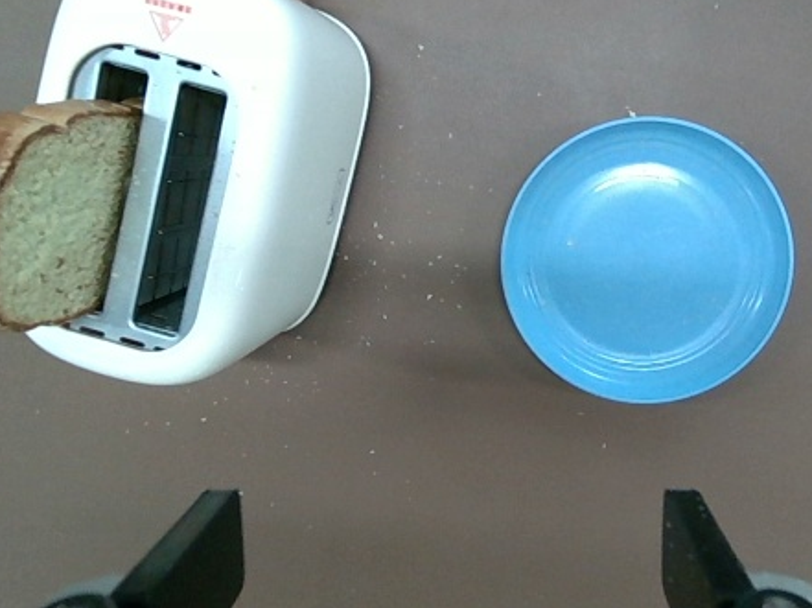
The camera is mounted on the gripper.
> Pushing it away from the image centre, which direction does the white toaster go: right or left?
left
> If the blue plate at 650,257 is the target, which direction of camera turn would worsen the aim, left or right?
left
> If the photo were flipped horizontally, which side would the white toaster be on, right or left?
right
